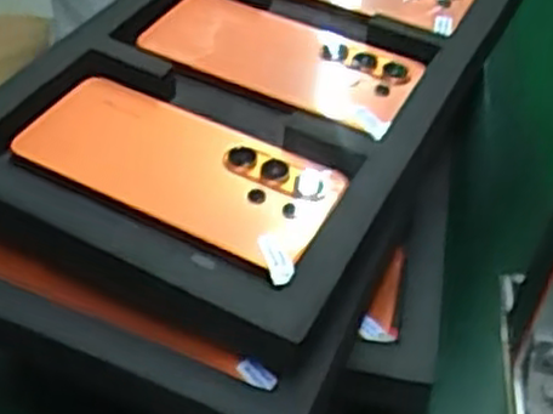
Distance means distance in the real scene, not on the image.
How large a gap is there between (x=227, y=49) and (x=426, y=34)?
0.125 metres

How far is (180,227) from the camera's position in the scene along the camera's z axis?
423mm

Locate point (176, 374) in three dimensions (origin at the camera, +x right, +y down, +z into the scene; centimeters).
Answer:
(-4.5, 7.5, 39.0)

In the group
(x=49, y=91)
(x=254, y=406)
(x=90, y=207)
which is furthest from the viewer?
(x=49, y=91)

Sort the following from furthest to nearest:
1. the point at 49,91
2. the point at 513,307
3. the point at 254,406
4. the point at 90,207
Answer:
the point at 513,307, the point at 49,91, the point at 90,207, the point at 254,406

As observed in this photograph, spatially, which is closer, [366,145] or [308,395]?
[308,395]

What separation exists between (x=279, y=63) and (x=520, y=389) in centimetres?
26.8

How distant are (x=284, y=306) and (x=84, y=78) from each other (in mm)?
194

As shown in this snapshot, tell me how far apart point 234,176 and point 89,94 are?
104mm

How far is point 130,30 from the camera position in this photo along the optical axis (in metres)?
0.537

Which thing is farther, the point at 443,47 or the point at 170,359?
the point at 443,47

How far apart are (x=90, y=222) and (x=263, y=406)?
118 mm

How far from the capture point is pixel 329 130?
47.1 cm

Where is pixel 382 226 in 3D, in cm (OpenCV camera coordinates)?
(5.3, 1.0, 42.8)

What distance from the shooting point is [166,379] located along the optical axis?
38.6cm

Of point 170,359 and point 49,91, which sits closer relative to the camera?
point 170,359

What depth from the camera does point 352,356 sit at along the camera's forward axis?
0.436m

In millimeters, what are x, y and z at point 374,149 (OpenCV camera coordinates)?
(52, -31, 456)

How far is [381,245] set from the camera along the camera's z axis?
430 mm

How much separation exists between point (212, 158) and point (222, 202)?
1.39 inches

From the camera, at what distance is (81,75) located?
48.8 centimetres

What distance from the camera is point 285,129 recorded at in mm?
468

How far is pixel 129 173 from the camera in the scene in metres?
0.446
